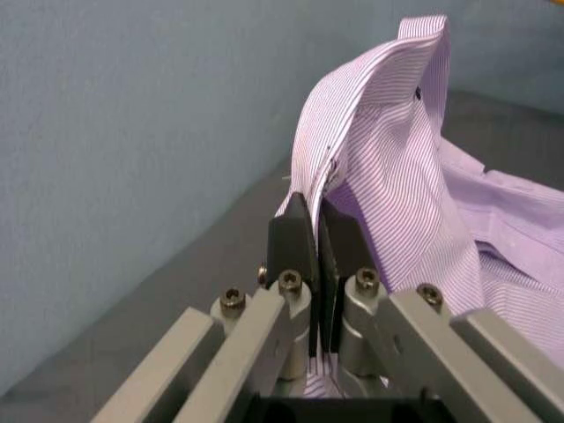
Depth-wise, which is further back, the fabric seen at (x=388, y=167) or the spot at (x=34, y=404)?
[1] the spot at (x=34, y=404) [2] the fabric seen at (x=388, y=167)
1

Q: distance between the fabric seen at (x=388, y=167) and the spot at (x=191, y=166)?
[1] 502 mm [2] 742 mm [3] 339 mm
3

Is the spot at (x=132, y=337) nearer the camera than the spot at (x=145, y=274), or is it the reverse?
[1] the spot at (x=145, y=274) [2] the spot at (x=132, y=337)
2

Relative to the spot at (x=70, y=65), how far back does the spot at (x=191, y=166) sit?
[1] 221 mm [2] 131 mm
2

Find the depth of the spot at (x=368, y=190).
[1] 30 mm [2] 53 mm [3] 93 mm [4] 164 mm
4

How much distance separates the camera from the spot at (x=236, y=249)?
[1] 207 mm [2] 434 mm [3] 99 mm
2

